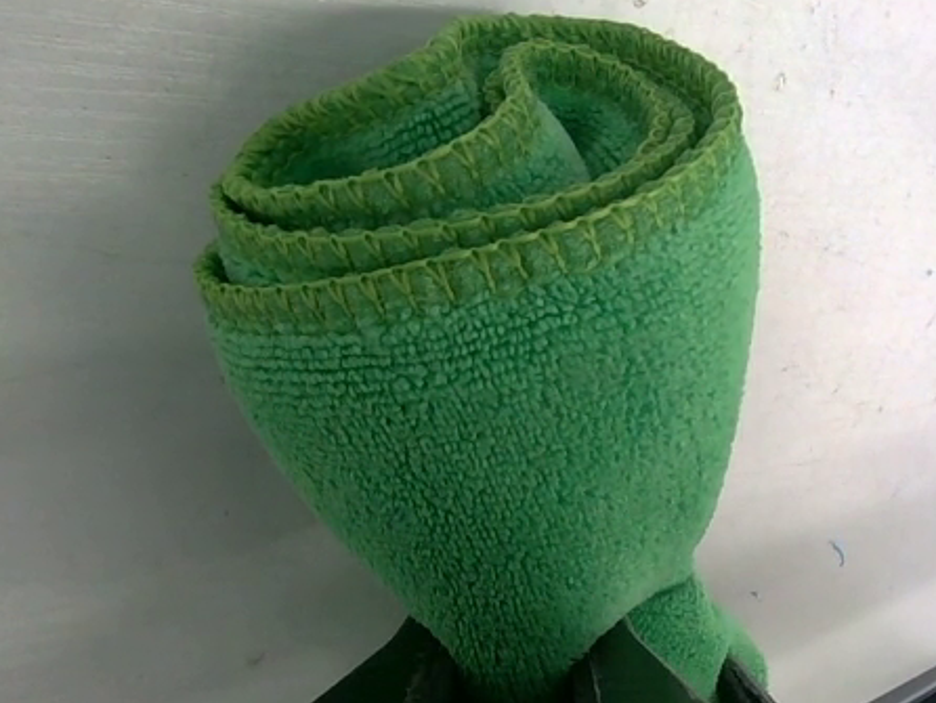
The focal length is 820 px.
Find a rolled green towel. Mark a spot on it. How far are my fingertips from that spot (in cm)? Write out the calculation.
Where the fingertips would meet: at (530, 576), depth: about 14.8 cm
Rolled green towel: at (502, 349), depth: about 8.1 cm
Ahead = object depth - fingertip depth = 8.1 - 14.8 = -6.7 cm
Right of the fingertips: about 0.1 cm
Down from the fingertips: about -3.3 cm
Distance = sqrt(ahead^2 + right^2 + down^2) = sqrt((-6.7)^2 + 0.1^2 + (-3.3)^2) = 7.5 cm
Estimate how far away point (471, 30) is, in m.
0.109
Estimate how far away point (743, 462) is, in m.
0.238
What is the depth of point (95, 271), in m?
0.114
